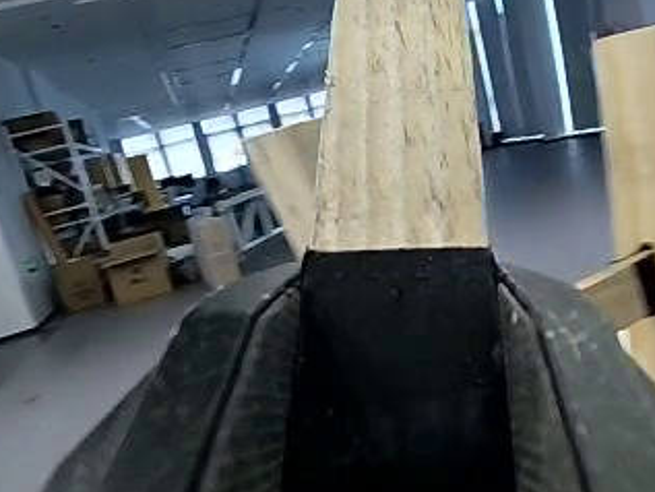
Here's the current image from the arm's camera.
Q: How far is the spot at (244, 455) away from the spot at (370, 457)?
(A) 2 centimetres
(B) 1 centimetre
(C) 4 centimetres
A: (A) 2 centimetres
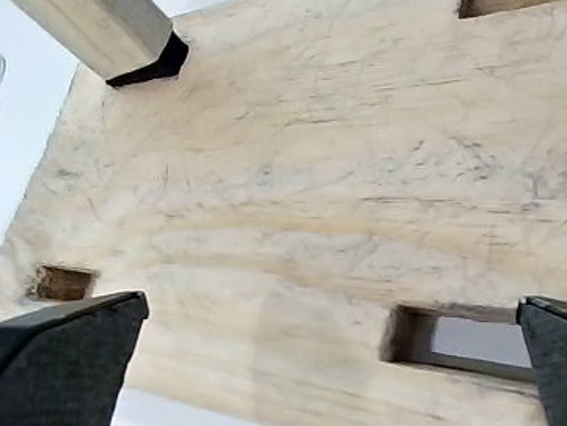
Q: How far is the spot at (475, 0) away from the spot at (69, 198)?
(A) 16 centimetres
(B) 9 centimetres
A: (A) 16 centimetres
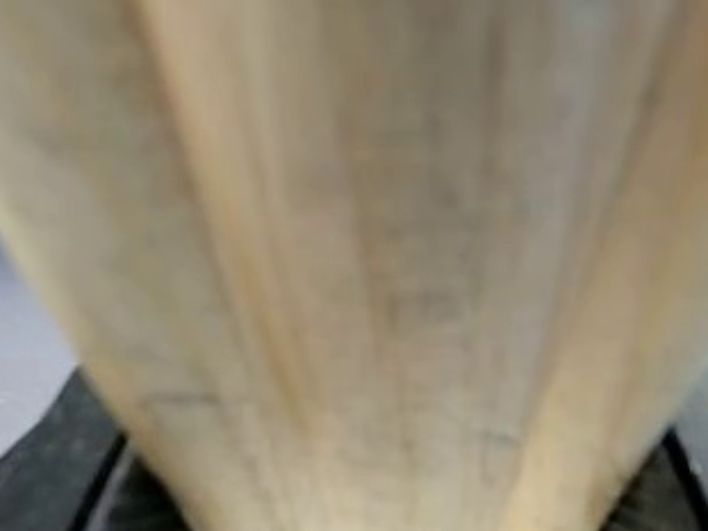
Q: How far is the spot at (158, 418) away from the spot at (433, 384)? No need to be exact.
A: 2 centimetres
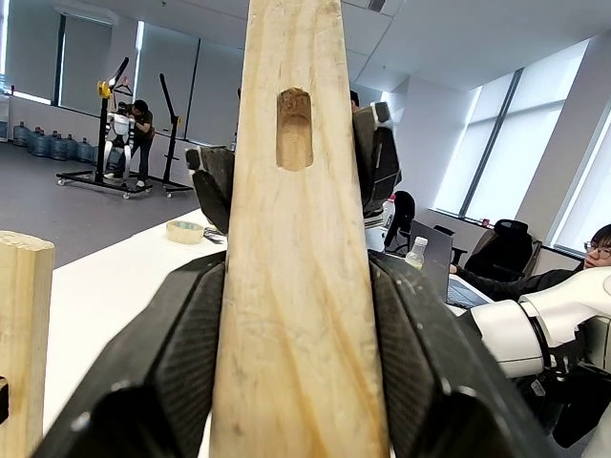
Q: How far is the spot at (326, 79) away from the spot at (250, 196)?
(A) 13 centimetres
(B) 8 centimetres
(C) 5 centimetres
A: (C) 5 centimetres
